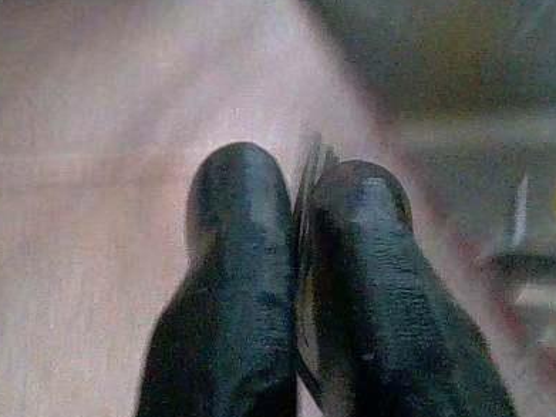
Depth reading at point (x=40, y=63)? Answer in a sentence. Seen from the camera, point (x=40, y=63) lies at a depth of 18.7cm.
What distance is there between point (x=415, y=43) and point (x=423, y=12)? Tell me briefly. Straight-line distance, point (x=415, y=43) to point (x=423, y=12): 2.3cm.
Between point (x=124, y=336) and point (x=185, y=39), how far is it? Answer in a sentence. The real-world distance between point (x=185, y=39) and point (x=124, y=336) is approximately 12.7cm.
